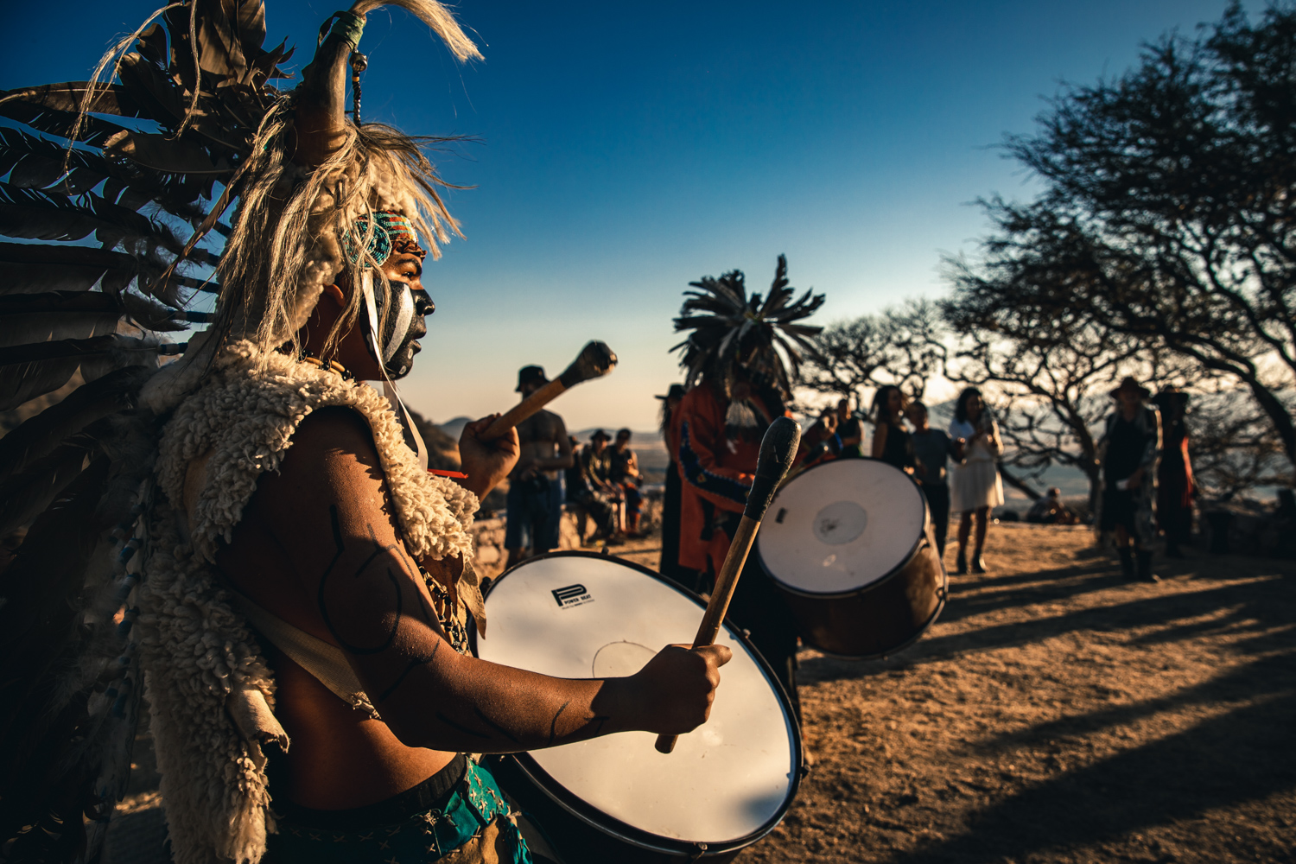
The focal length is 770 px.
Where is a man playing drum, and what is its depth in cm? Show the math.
Pixel: (736, 434)
Edges: (733, 271), (798, 710)
Apparent span = sqrt((798 - 733)^2 + (710 - 271)^2) = 444 px
Actual span: about 180.4 cm
Depth = focal length * actual span / apparent span = 770 * 180.4 / 444 = 312.9 cm
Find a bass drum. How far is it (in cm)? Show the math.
Pixel: (854, 557)
Edges: (816, 466), (896, 651)
Apparent span = sqrt((896 - 816)^2 + (651 - 466)^2) = 202 px
Actual span: about 74.8 cm
Depth = focal length * actual span / apparent span = 770 * 74.8 / 202 = 285.1 cm
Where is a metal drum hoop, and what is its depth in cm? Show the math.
Pixel: (871, 583)
Edges: (764, 571), (930, 511)
Apparent span = sqrt((930 - 764)^2 + (571 - 511)^2) = 177 px
Actual span: about 66.9 cm
Depth = focal length * actual span / apparent span = 770 * 66.9 / 177 = 291.0 cm
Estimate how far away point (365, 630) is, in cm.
109.9
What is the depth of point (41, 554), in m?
1.233
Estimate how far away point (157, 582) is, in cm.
118.0
